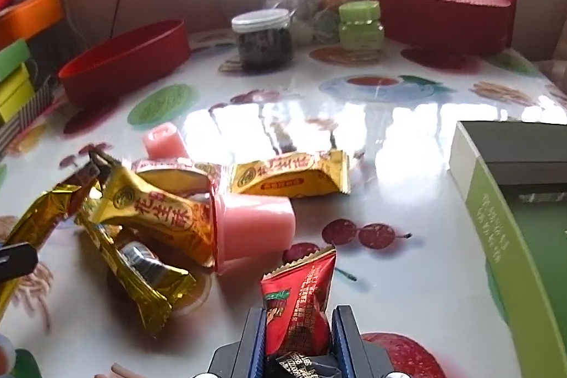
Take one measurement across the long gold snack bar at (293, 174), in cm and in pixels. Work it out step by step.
Actual span: about 7.4 cm
Edge pixels: (232, 178), (348, 171)
Span in pixels = sqrt((348 - 232)^2 + (178 - 171)^2) = 116 px
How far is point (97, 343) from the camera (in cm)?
15.6
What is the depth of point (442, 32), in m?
0.351
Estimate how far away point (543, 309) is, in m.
0.104
